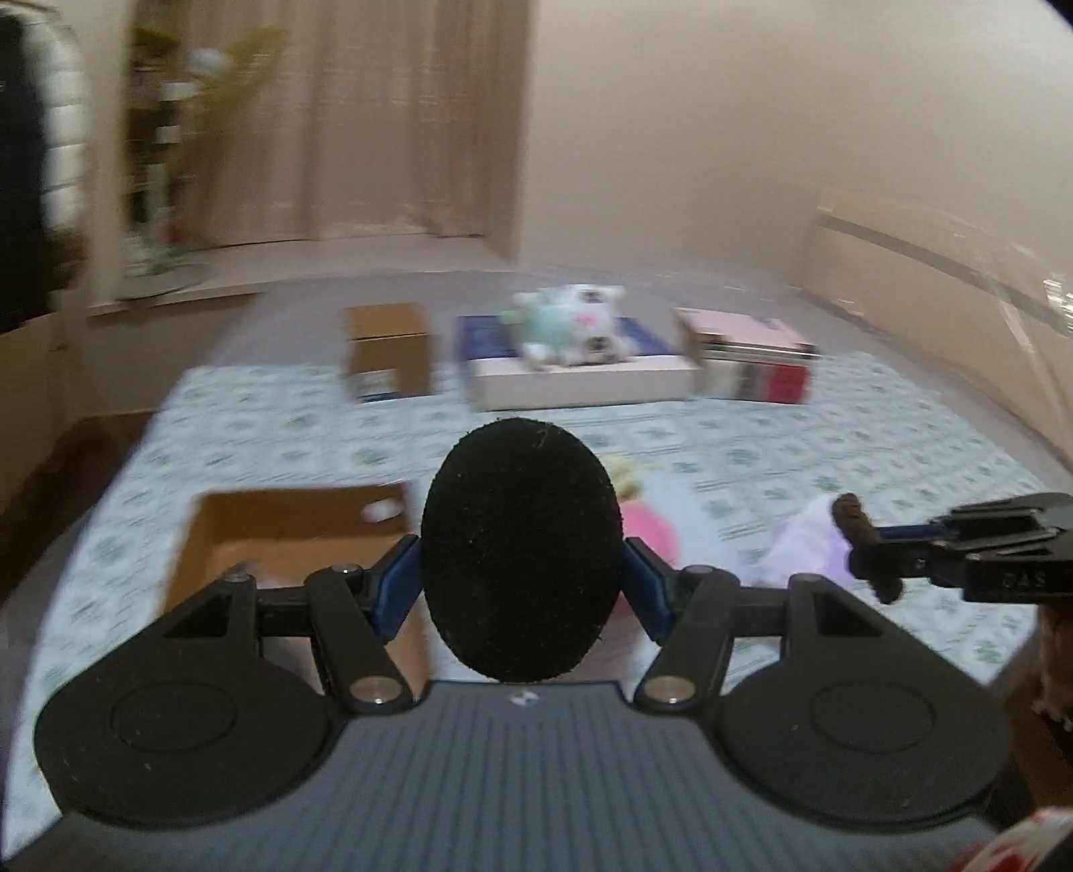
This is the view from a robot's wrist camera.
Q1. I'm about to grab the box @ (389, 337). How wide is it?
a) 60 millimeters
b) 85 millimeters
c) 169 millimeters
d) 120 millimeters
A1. d

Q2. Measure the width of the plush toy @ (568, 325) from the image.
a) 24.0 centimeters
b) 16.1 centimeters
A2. b

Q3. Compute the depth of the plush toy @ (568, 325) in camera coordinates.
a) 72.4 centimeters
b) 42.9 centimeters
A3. a

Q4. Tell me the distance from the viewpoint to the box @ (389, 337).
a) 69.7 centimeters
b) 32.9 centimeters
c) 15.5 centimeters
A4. a

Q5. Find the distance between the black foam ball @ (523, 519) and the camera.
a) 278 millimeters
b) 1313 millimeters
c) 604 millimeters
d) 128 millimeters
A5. d

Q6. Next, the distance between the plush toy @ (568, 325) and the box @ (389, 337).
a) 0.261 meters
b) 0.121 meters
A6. a

